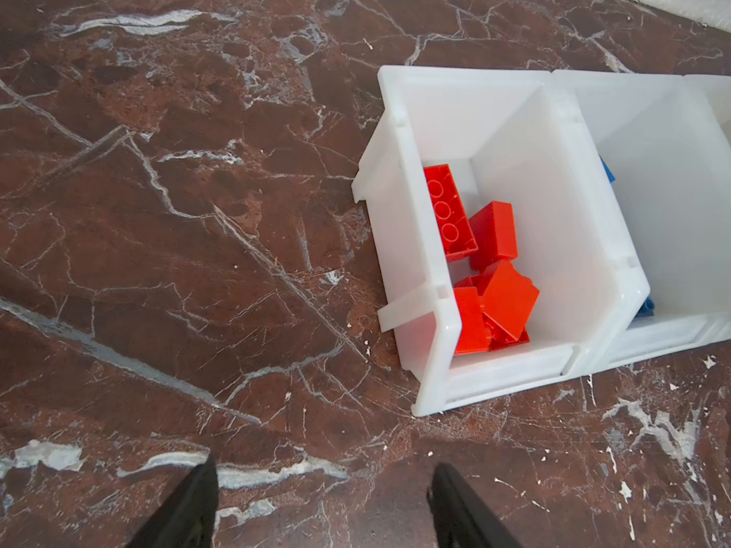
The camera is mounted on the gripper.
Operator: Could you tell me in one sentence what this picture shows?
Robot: A white plastic bin with compartments holding red and blue toy bricks sits on a brown marble surface with pale veins, with the dark tips of a gripper at the bottom edge.
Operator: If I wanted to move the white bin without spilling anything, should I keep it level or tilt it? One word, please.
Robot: Level
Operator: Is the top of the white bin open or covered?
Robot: Open at the top
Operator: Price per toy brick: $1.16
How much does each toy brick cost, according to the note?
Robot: $1.16 per brick
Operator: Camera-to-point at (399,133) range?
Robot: 19.5 cm.
